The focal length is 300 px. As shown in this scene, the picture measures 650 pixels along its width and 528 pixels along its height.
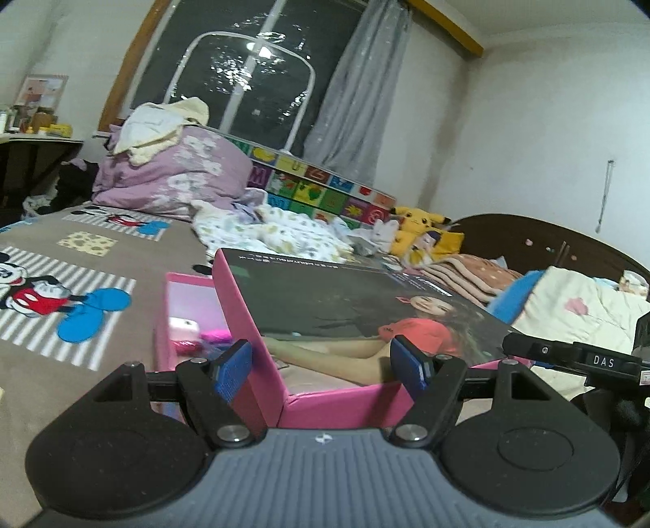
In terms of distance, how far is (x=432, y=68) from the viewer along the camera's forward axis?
6.265ft

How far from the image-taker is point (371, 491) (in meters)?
0.044

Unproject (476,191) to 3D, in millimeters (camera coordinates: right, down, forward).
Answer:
(1044, -539, 1827)

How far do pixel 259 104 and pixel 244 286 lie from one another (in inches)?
70.41

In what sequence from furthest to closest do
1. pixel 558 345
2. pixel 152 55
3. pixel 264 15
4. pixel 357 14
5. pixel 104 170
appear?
pixel 357 14 > pixel 264 15 > pixel 152 55 > pixel 104 170 > pixel 558 345

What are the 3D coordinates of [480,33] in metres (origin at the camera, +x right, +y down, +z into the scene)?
(1.378, -2.064, 1.765)

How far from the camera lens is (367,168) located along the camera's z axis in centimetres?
196.9

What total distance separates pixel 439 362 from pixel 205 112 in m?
1.606

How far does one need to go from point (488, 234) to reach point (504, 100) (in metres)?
1.065

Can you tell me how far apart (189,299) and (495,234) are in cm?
165.7

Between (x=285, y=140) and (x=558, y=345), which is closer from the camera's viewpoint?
(x=558, y=345)

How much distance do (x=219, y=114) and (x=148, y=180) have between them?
0.791 m

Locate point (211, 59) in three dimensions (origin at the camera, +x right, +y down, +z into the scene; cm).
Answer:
(-66.4, -126.5, 141.0)

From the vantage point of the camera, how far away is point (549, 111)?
1301 millimetres

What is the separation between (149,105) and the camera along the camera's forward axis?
3.699 ft

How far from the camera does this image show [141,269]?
600mm

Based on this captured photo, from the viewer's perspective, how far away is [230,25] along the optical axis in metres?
1.367

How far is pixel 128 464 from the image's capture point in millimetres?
43

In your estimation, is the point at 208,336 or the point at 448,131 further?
the point at 448,131

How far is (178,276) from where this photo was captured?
383 millimetres

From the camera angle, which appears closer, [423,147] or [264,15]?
[264,15]

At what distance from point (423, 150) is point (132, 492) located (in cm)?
244.7

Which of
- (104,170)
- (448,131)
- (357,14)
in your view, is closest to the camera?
(104,170)
